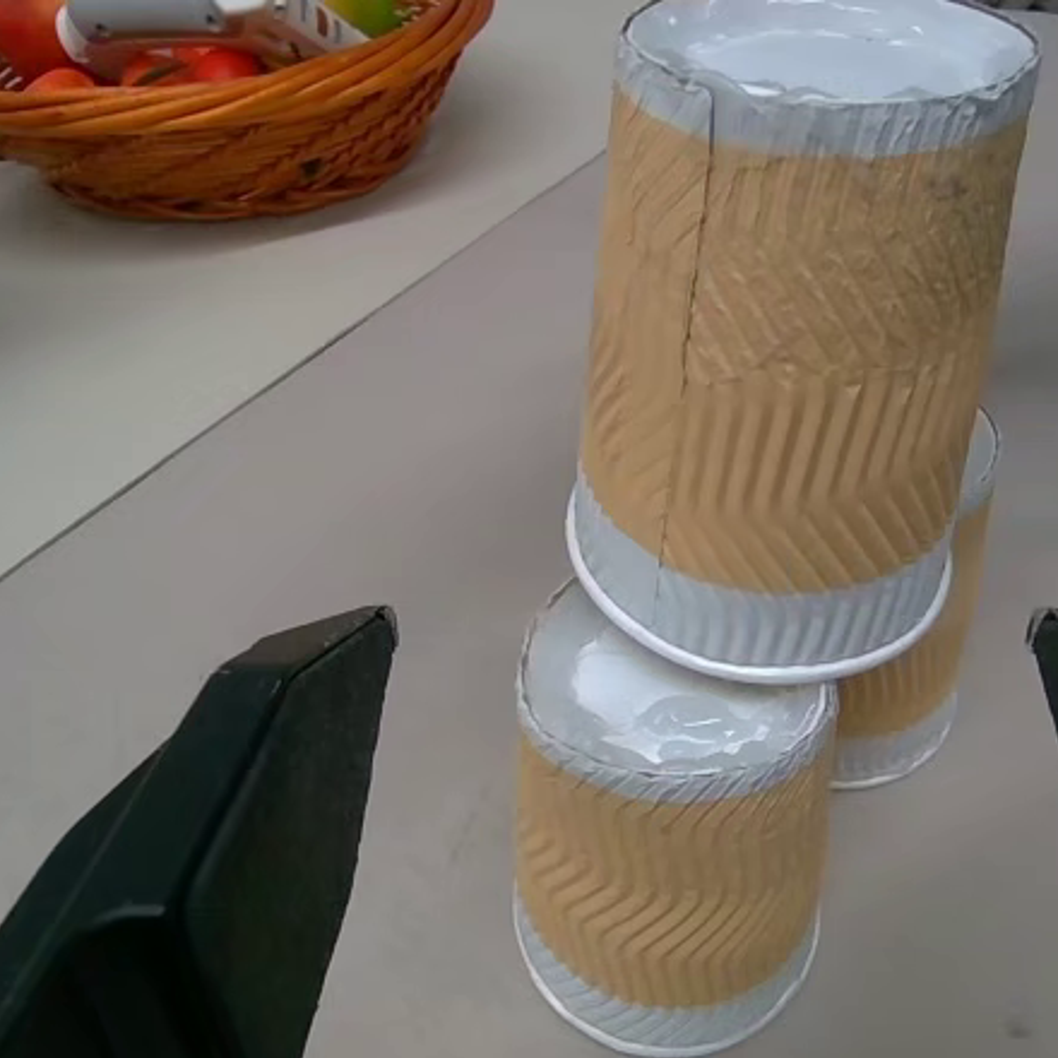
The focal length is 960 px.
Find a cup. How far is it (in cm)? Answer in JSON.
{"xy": [672, 804], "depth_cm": 14.9}
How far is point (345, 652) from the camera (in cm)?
8.7
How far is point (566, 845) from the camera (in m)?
0.165
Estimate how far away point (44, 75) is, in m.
0.443
